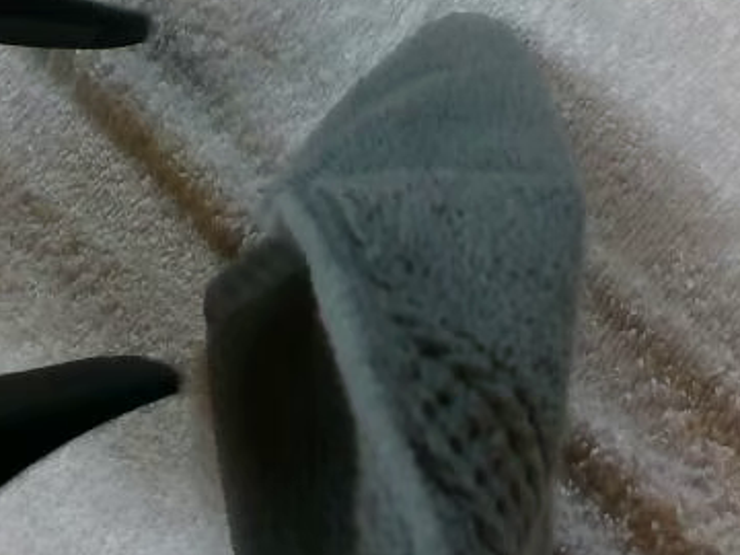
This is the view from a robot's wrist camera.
Question: How far from the camera would you say the point at (648, 253) is, in millimeters? Answer in a sentence.
Answer: From the lens, the point at (648, 253) is about 397 millimetres away.

Question: How long would a straight line from the point at (331, 1) to the point at (231, 247) be, in millimeters? Answer in a sentence.
Answer: The point at (331, 1) and the point at (231, 247) sit about 91 millimetres from each other.

Question: Range to the point at (336, 48), in millimeters? Answer in a sentence.
Answer: The picture puts the point at (336, 48) at a depth of 428 millimetres.

